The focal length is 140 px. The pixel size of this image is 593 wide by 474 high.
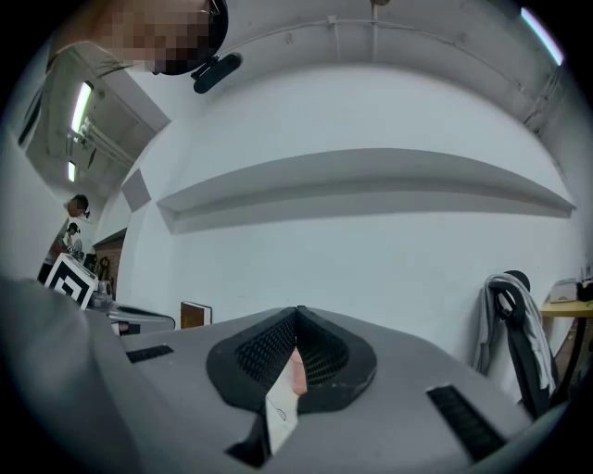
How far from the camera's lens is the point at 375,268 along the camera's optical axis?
0.397m

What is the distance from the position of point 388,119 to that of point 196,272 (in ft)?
3.328

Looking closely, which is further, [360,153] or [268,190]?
[268,190]

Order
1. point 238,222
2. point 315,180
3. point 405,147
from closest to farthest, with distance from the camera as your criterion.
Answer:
point 405,147 → point 315,180 → point 238,222

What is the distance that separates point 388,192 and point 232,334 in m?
0.588

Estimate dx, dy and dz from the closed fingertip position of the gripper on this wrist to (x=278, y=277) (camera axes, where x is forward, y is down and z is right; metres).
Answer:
(0.355, 0.082, -0.056)

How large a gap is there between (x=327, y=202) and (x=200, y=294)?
65.3 centimetres

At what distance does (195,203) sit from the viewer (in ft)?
2.069

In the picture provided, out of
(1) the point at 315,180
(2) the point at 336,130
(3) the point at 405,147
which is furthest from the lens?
(1) the point at 315,180

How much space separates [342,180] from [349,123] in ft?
0.704

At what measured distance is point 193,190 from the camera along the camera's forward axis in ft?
1.714

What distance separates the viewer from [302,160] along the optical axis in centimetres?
41.1

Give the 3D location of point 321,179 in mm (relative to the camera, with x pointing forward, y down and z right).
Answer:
(498, -219, 94)

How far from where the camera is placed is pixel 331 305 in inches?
15.69

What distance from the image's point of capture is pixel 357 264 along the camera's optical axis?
41.5cm

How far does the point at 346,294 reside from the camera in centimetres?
39.6

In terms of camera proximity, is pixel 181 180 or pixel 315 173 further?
pixel 181 180

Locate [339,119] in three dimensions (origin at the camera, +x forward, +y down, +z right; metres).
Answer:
(0.416, -0.434, 0.157)

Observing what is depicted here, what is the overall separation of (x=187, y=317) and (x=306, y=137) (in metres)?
0.823

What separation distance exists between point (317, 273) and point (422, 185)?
54.2 centimetres

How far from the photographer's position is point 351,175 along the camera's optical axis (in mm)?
471

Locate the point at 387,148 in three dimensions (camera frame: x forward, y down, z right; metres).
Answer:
(0.338, -0.268, 0.274)

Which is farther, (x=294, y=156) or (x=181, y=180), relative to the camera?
(x=181, y=180)

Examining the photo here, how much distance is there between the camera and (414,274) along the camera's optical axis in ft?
1.182

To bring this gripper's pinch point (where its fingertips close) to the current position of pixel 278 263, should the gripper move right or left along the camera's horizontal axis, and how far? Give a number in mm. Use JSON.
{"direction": "left", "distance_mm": 57}

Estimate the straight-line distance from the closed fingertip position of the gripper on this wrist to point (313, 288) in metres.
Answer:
0.342

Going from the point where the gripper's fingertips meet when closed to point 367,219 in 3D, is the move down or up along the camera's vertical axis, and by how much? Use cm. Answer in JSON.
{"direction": "up", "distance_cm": 11.3}
